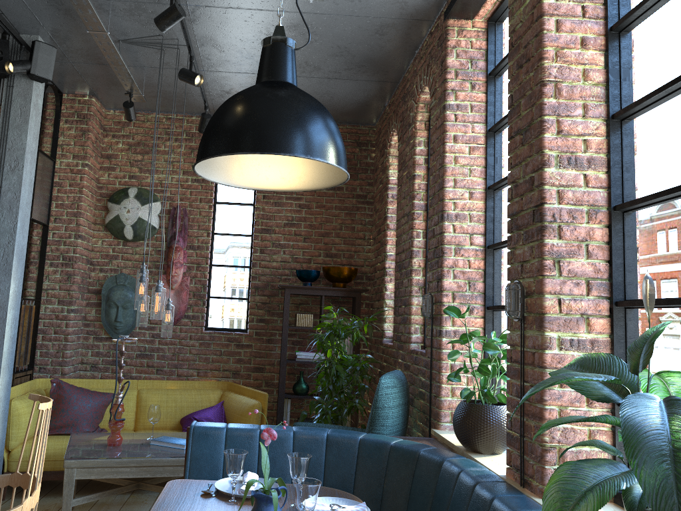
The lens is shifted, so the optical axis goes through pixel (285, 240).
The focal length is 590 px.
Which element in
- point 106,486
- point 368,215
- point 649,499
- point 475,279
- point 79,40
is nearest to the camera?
point 649,499

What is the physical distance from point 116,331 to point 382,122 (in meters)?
3.13

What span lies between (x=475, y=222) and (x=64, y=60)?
3412 millimetres

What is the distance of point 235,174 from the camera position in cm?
220

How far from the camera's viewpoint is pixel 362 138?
5.81 m

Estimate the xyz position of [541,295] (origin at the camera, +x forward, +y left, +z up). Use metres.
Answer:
(2.11, -0.92, -0.20)

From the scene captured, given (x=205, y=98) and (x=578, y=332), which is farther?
(x=205, y=98)

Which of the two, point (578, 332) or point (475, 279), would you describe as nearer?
point (578, 332)

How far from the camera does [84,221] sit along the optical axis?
5.33 m

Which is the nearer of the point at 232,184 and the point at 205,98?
the point at 232,184

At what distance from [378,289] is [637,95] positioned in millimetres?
3266

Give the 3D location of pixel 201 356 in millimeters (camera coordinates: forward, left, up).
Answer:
(5491, 782, -1086)

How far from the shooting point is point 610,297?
2.09m

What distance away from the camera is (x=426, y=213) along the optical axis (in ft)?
13.4

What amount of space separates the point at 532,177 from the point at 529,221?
0.54 ft

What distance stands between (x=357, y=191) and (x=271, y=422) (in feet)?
7.70

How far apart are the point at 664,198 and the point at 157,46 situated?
3.52 metres

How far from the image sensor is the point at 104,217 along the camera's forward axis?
5632mm

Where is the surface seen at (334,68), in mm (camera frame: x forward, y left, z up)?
(4562, -386, 1340)

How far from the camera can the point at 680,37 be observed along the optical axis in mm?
1863

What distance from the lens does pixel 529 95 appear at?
2282 millimetres

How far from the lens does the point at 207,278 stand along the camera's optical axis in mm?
5608

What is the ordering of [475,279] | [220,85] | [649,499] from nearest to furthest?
[649,499] → [475,279] → [220,85]
